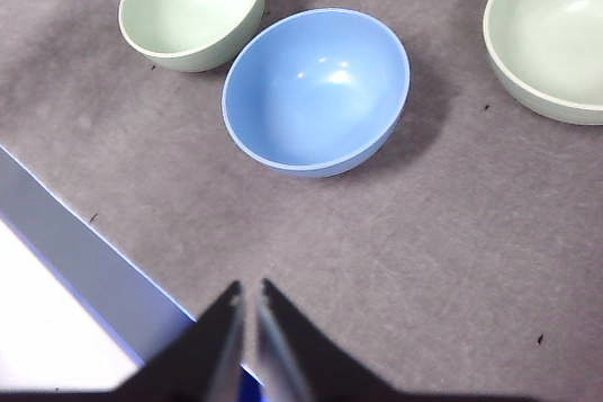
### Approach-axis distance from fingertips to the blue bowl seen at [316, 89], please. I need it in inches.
roughly 12.1 inches

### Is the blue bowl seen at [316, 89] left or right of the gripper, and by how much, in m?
right: 0.054 meters

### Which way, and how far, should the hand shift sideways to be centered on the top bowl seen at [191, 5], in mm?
left: 57 millimeters

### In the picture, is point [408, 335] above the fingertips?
no

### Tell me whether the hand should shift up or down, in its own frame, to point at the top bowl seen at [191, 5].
up

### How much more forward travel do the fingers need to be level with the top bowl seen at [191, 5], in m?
roughly 0.412 meters

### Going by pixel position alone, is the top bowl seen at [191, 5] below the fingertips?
no

